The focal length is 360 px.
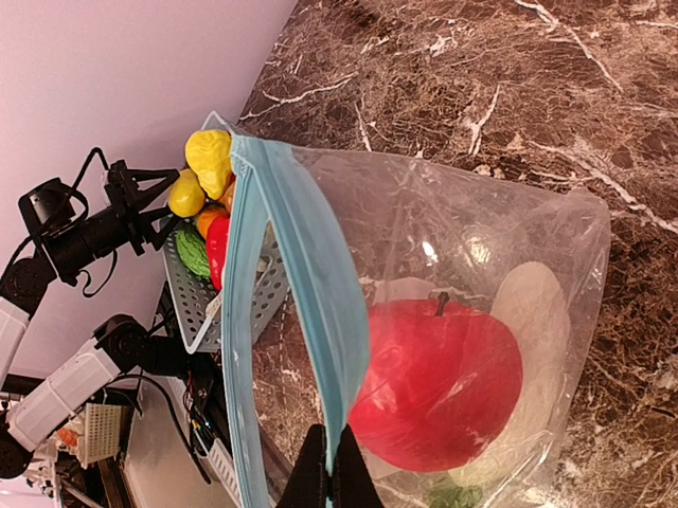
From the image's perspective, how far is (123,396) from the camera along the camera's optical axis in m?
0.68

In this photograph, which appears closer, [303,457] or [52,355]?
[303,457]

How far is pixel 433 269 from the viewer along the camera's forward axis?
271 millimetres

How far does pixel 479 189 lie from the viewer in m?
0.26

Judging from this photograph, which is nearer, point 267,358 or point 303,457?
point 303,457

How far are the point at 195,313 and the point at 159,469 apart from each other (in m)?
0.40

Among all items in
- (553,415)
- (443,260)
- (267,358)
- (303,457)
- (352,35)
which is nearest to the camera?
(303,457)

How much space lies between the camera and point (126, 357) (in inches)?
16.89

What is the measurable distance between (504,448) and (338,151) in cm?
31.6

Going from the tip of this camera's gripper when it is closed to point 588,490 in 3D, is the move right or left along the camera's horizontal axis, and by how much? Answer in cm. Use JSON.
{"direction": "right", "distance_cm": 16.0}

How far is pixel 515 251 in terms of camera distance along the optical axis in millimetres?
229

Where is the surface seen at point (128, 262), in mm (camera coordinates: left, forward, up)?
(390, 634, -16)

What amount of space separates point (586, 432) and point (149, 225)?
53.9cm

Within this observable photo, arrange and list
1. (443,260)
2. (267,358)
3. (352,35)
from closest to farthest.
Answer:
(443,260) < (267,358) < (352,35)

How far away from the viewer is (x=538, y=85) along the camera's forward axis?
9.31 inches

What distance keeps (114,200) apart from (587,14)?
545 millimetres

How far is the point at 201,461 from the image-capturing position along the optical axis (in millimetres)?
452

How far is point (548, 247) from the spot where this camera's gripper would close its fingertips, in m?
0.20

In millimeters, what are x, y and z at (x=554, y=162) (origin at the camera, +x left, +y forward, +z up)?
(-162, 220, 66)

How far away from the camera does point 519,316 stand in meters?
0.21

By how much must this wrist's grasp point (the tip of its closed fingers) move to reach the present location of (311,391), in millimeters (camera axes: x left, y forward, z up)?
(17, 244, -81)

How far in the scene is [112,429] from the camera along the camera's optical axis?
71.9cm

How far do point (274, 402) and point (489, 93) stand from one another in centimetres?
37.3

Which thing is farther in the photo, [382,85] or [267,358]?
[267,358]

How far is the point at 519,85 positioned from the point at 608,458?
28.2cm

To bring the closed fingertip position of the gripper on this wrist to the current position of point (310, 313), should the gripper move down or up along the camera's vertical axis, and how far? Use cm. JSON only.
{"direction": "up", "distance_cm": 3.8}

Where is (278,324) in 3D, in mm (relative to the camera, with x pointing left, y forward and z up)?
(57, 396, -77)
